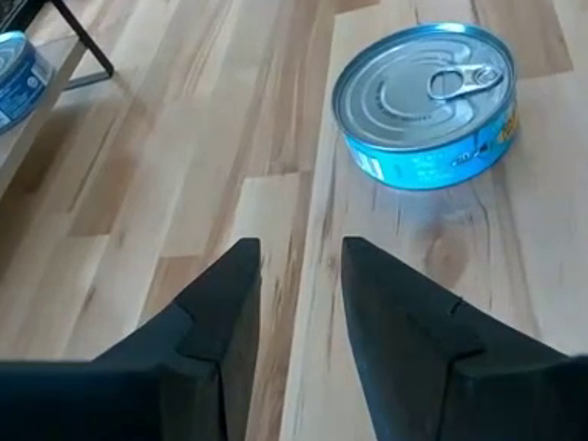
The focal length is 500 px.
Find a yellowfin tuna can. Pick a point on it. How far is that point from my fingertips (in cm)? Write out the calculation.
Where the fingertips would meet: pixel (307, 263), depth ≈ 11.0 cm
Yellowfin tuna can: pixel (426, 102), depth ≈ 22.9 cm
Forward = object depth - fingertip depth = 22.9 - 11.0 = 11.9 cm
Right of the fingertips ≈ 6.6 cm
Down from the fingertips ≈ -5.3 cm
Straight-line distance = √(forward² + right² + down²) = √(11.9² + 6.6² + (-5.3)²) = 14.6 cm
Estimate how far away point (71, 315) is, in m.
0.282
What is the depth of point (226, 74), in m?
0.372
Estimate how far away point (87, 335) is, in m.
0.269
